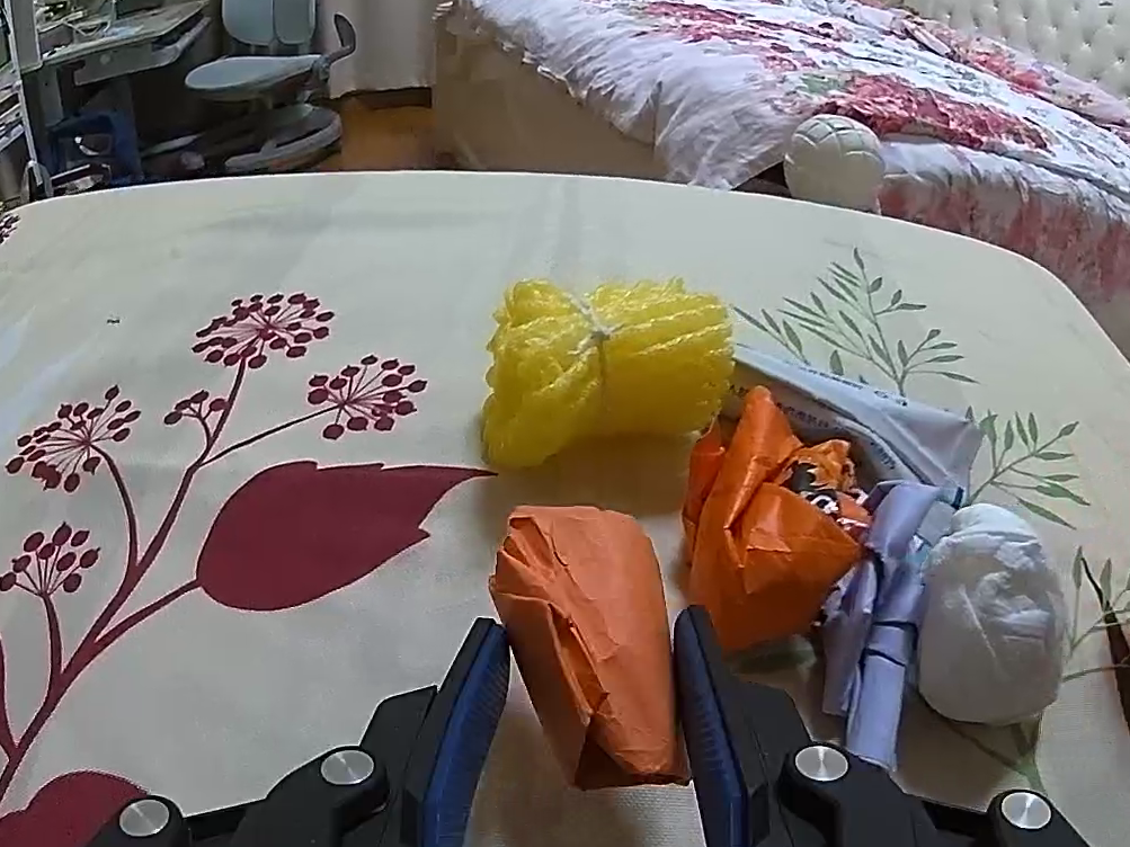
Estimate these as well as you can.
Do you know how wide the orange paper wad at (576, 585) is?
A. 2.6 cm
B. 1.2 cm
A. 2.6 cm

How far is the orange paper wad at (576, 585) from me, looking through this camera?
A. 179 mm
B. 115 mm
B. 115 mm

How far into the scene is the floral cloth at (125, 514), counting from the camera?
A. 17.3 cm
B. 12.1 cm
A. 17.3 cm

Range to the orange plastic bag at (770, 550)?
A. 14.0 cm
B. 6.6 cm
A. 14.0 cm

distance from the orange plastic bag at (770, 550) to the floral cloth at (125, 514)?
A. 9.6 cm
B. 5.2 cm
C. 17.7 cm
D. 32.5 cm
C. 17.7 cm

